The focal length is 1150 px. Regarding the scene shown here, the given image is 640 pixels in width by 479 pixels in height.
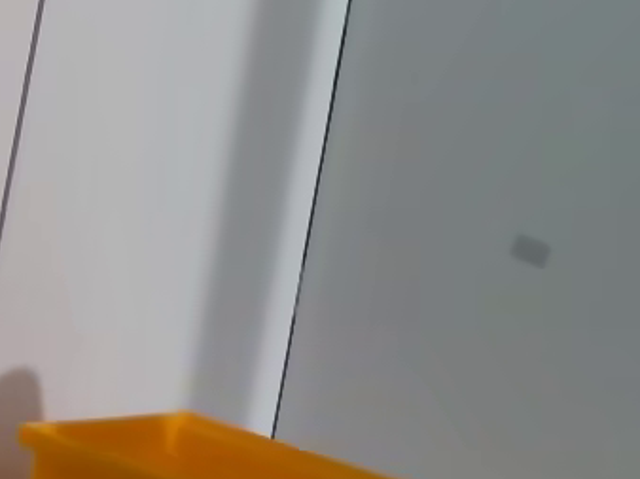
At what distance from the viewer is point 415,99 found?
0.987 m

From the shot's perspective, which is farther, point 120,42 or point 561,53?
point 561,53

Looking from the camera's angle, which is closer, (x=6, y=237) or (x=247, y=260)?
(x=6, y=237)

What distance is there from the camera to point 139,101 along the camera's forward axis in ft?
2.514

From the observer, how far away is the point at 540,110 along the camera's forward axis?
3.109 feet

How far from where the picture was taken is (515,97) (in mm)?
956

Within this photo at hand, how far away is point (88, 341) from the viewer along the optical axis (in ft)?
2.493

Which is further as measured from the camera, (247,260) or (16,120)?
(247,260)

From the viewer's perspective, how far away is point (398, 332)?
3.227ft

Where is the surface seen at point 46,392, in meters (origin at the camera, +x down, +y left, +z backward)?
(0.097, 0.172, -0.730)

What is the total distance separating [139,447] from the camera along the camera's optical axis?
687 millimetres

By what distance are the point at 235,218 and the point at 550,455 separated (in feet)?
1.024

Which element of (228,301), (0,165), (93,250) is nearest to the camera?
(0,165)

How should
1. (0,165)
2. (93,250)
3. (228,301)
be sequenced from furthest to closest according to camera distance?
(228,301), (93,250), (0,165)

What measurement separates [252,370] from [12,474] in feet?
0.949

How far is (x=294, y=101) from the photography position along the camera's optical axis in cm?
95.9

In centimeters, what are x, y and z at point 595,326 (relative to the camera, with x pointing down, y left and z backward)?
(6.8, -21.7, -92.5)

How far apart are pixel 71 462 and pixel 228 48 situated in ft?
1.215

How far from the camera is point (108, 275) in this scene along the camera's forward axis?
0.767m

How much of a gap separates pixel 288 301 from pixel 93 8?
0.377 meters

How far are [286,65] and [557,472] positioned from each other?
1.282 ft

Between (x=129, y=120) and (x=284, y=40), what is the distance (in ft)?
0.695

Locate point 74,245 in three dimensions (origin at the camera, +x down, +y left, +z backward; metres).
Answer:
(0.004, 0.156, -0.730)
